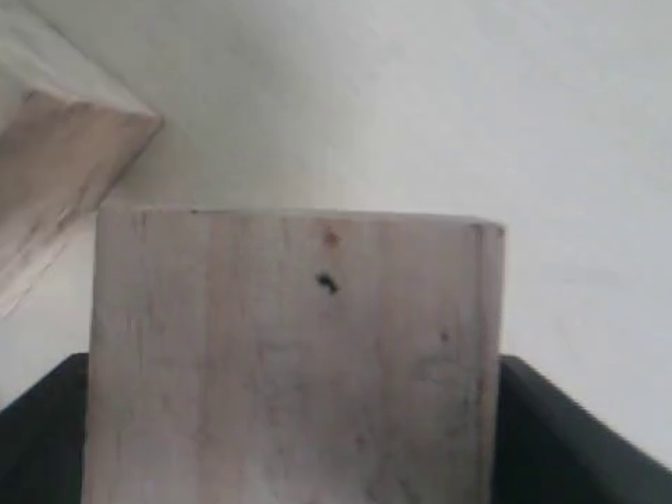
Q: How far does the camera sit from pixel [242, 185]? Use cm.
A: 19 cm
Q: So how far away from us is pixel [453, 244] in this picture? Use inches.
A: 4 in
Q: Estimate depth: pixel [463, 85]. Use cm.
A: 18 cm
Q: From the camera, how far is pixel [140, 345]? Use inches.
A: 4 in
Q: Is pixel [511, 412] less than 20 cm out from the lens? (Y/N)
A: Y
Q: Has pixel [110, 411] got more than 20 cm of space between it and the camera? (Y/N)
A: N
